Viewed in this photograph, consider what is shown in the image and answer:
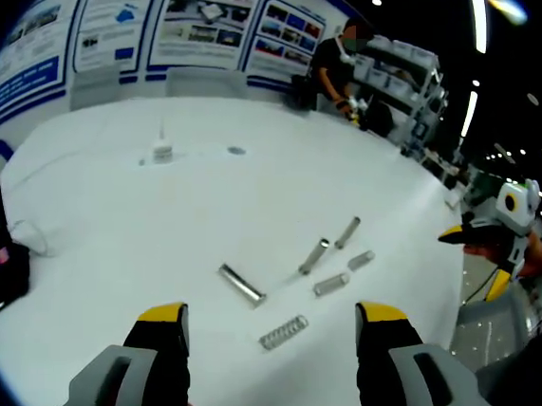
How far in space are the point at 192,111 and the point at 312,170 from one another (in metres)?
0.465

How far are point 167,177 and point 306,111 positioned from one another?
879 mm

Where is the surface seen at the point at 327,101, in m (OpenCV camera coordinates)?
(0.438, -0.790, 1.371)

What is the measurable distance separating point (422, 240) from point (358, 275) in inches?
11.42

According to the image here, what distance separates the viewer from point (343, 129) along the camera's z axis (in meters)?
1.066

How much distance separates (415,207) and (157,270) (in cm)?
70.1

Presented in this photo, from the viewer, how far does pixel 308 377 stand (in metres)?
0.138

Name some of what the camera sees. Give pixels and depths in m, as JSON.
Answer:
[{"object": "person", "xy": [337, 64], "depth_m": 1.120}]

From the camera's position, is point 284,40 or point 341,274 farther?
point 284,40

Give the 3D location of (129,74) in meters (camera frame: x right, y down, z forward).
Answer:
(-1.262, -1.181, 1.197)

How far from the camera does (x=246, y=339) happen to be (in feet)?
0.523

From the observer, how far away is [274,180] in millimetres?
392

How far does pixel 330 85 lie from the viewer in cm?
117.8

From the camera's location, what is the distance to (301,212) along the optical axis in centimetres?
33.8

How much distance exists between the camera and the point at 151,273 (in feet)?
0.590

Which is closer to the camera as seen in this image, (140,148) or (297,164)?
(140,148)

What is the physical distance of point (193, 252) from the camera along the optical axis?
0.716ft

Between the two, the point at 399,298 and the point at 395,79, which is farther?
the point at 395,79
